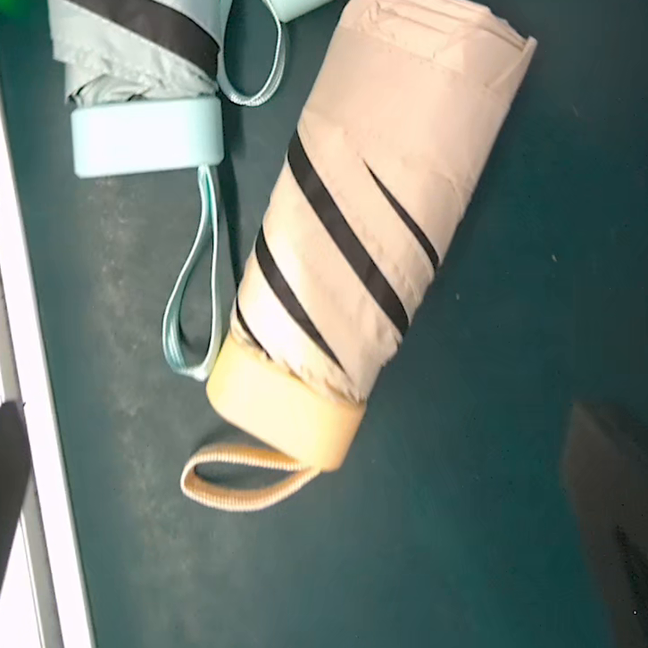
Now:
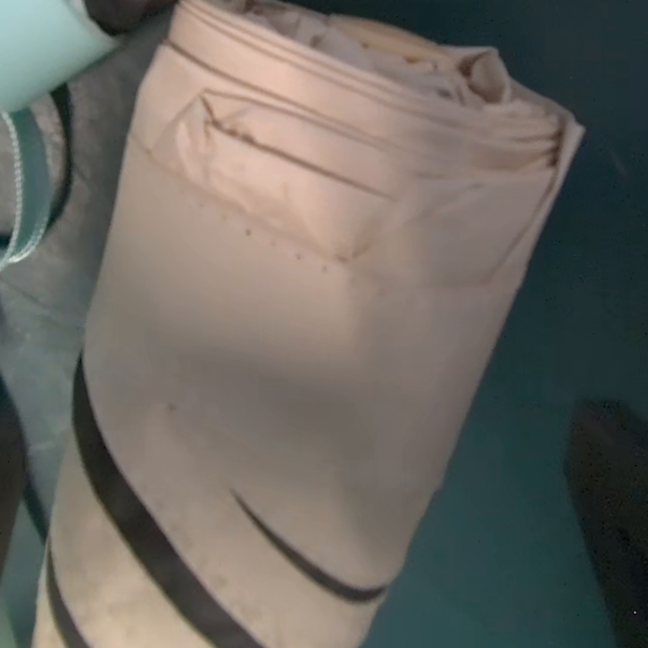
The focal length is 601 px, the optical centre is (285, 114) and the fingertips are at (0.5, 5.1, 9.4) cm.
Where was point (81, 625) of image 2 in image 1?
[277, 259]
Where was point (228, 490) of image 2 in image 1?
[366, 170]
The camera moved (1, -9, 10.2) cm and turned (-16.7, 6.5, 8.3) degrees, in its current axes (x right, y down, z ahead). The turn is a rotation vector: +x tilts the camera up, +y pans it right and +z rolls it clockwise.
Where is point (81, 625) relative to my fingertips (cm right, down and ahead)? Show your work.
Same point in image 1: (277, 259)
Lens distortion: small
With the camera's turn undone = (277, 259) rotated by (16.7, -6.5, -8.3) degrees = (217, 86)
Disparity in y = 86 − 625 = -539 px
Pixels from centre = 86 − 114 = -28 px
Depth = (focal length × move down − pixels from centre × move ahead) / disparity = (601 × (-9) − (-28) × 10.2) / (-539) = (-5409 − (-285.6)) / (-539) = -5123.4 / (-539) = 9.5 cm
Right of the camera ≈ -3.2 cm
Down from the camera ≈ 7.6 cm
From the fingertips = (right, down, depth) − fingertips = (-3.2, 7.6, 9.5) − (0.5, 5.1, 9.4) = (-3.7, 2.5, 0.1) cm
If I closed now, would that point be between the fingertips? no
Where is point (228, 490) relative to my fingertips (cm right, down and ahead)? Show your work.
Same point in image 1: (366, 170)
Lens distortion: small
With the camera's turn undone = (366, 170) rotated by (16.7, -6.5, -8.3) degrees = (292, -14)
Disparity in y = -14 − 490 = -504 px
Pixels from centre = -14 − 114 = -128 px
Depth = (focal length × move down − pixels from centre × move ahead) / disparity = (601 × (-9) − (-128) × 10.2) / (-504) = (-5409 − (-1305.6)) / (-504) = -4103.4 / (-504) = 8.1 cm
Right of the camera ≈ -0.8 cm
Down from the camera ≈ 4.8 cm
From the fingertips = (right, down, depth) − fingertips = (-0.8, 4.8, 8.1) − (0.5, 5.1, 9.4) = (-1.3, -0.3, -1.3) cm
If I closed now, would that point be between the fingertips? yes
